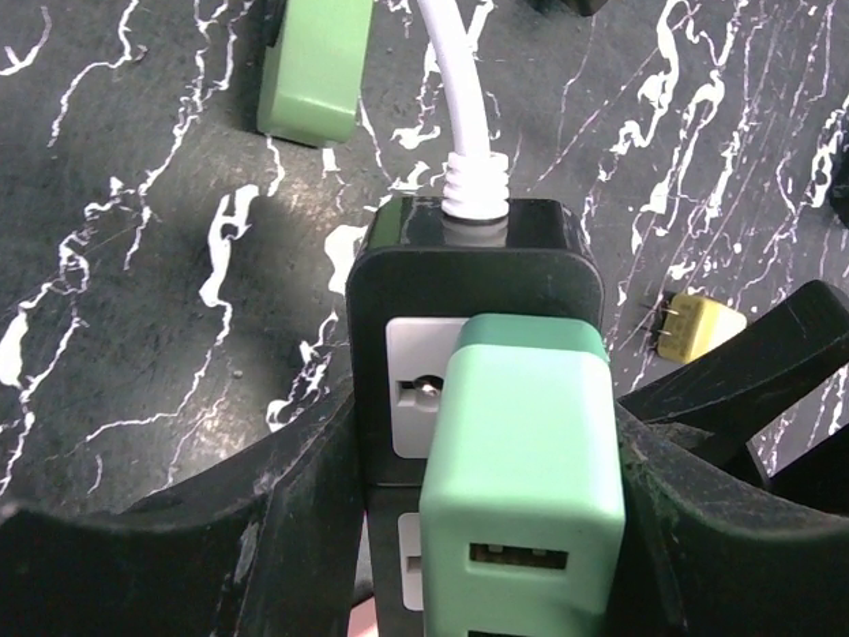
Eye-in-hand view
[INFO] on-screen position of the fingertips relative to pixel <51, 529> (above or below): Above.
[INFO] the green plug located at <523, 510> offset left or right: 0.8 centimetres to the right.
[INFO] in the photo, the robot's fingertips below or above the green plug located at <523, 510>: Above.
